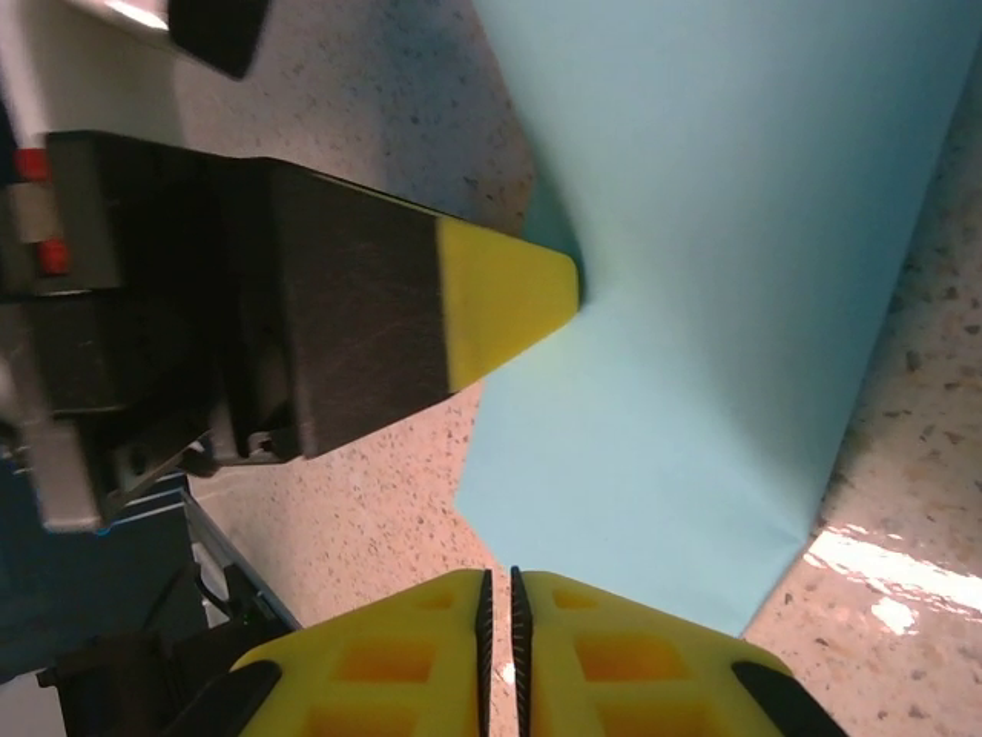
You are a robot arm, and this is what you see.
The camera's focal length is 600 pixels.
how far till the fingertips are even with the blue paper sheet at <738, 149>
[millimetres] 46mm
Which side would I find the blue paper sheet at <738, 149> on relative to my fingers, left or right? right
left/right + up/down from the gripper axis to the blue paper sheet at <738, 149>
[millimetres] right: 42mm, up: 61mm
